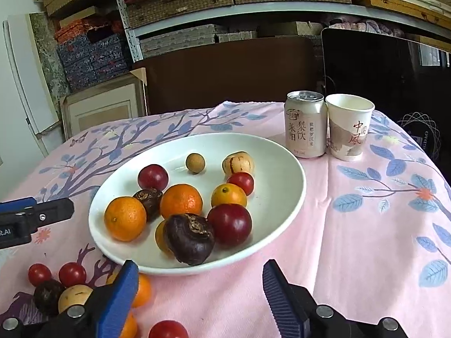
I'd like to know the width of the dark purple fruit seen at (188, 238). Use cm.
4
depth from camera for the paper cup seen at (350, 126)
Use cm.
26
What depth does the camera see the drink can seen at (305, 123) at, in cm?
29
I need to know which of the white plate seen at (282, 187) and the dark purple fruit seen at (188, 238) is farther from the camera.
white plate
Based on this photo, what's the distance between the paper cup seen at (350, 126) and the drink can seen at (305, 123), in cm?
6
